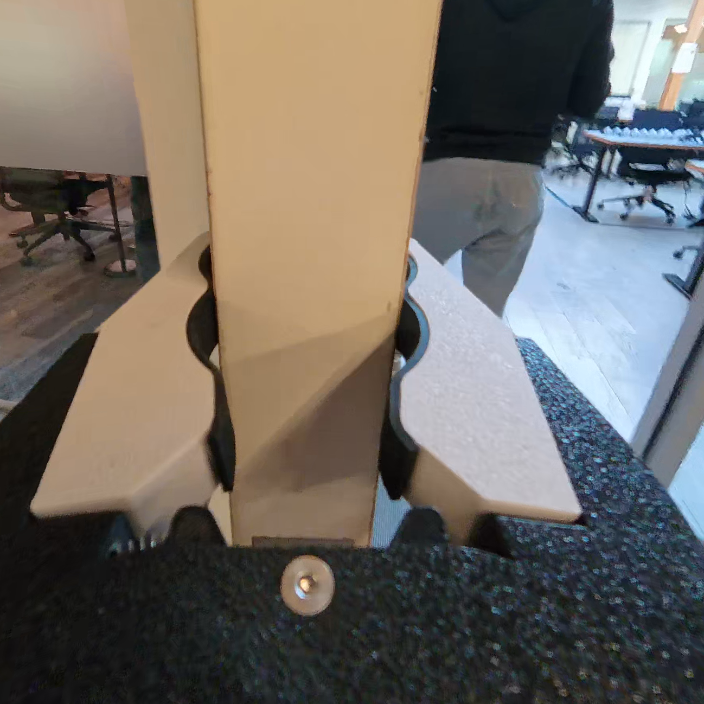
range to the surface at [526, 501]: 7.0 centimetres
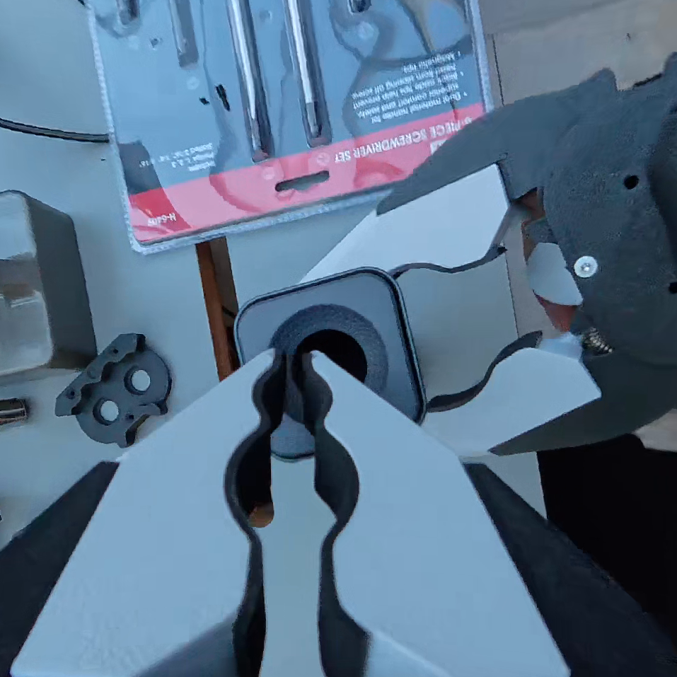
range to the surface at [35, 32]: 38.8 centimetres
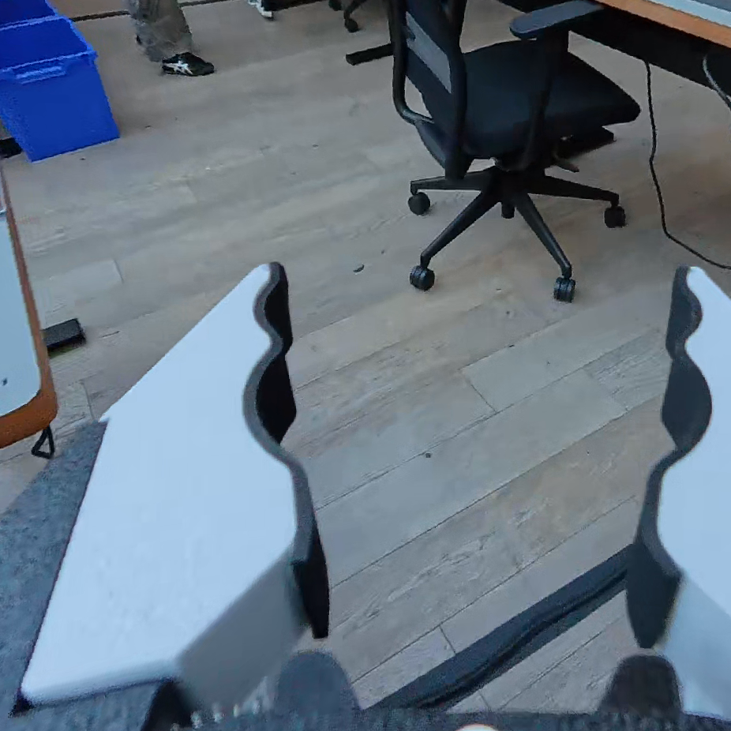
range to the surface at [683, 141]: 215.8 centimetres
